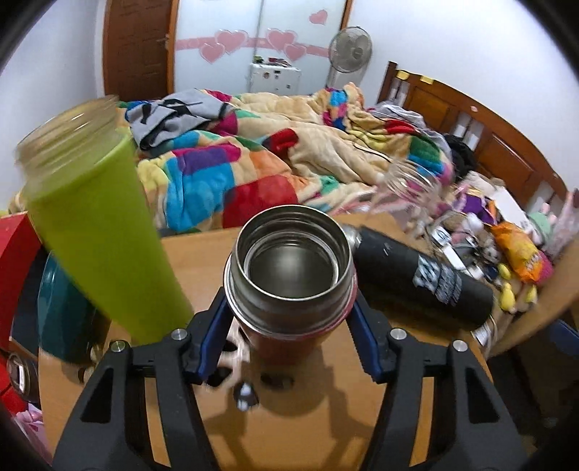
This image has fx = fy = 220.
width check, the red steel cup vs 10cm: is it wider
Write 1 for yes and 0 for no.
0
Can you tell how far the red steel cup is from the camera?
The red steel cup lies at roughly 11.9cm from the camera.
